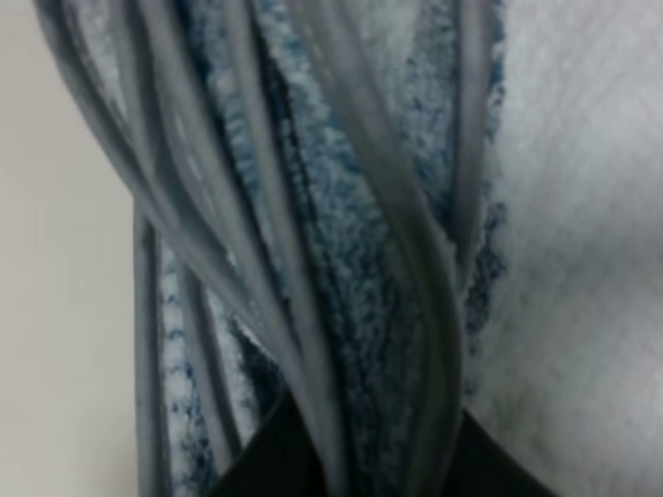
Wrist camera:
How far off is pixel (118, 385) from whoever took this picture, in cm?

18.1 cm.

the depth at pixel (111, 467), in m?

0.180 m.

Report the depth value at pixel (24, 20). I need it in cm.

17.6 cm.

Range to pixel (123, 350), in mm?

181 mm.

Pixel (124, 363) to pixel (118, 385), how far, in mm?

6 mm.

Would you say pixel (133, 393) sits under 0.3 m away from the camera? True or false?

True.

